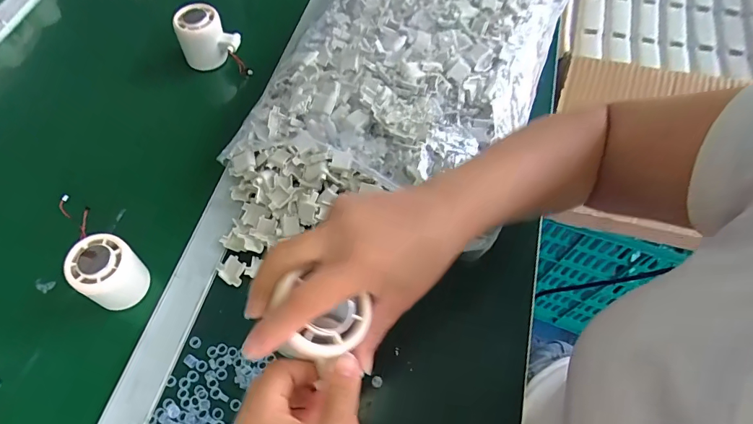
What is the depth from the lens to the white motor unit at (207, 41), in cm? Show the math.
Edge pixels: (176, 11), (225, 62)
Actual span across the line of sight ≈ 8.9 cm
Span in the image = sqrt((225 - 176)^2 + (62 - 11)^2) = 71 px
Focal length ≈ 420 px
Depth = focal length * actual span / span in the image = 420 * 8.9 / 71 = 52.6 cm
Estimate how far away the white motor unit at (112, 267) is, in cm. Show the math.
Edge pixels: (76, 242), (138, 303)
Actual span across the line of sight ≈ 8.1 cm
Span in the image = sqrt((138 - 76)^2 + (303 - 242)^2) = 87 px
Depth = focal length * actual span / span in the image = 420 * 8.1 / 87 = 39.1 cm
